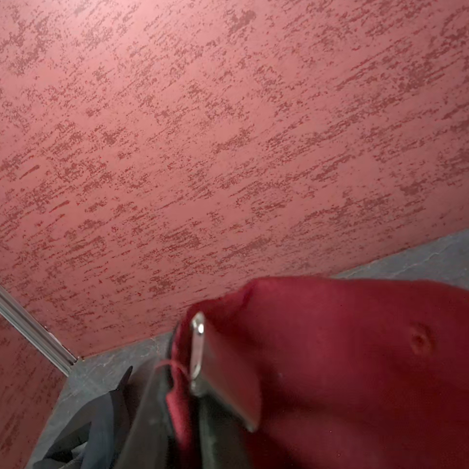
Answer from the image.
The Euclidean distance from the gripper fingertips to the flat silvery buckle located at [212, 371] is 1.9 cm.
